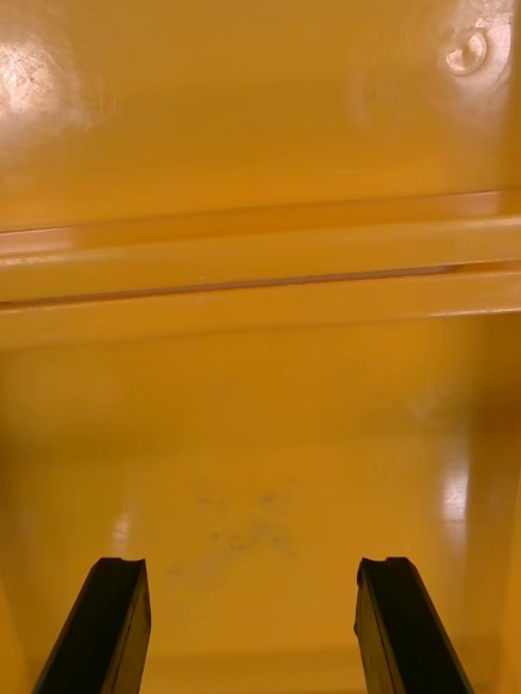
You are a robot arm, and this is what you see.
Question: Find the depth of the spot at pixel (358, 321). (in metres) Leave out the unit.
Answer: 0.16

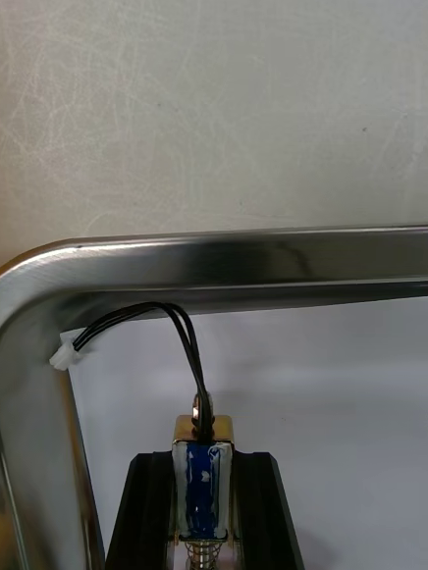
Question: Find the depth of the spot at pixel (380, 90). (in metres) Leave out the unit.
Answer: 0.11

